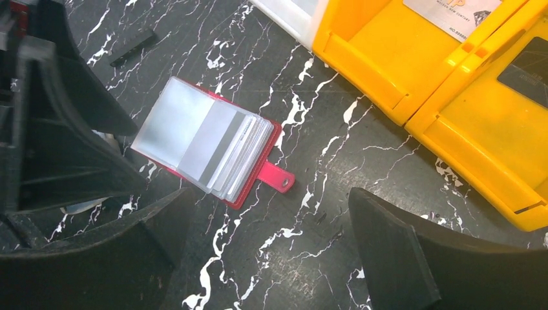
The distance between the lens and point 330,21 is 10.1 in.
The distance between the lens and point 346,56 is 10.2 in.
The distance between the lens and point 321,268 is 10.6 in.
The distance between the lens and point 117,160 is 7.4 in.
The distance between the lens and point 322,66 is 12.3 in.
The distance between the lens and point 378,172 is 10.7 in.
